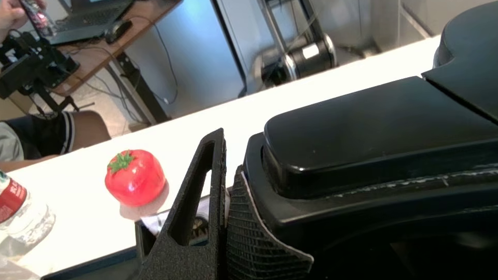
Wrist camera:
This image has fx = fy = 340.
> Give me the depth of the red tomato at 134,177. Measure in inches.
Close to 16.9in.
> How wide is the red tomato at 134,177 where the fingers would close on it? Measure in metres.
0.081m or so.
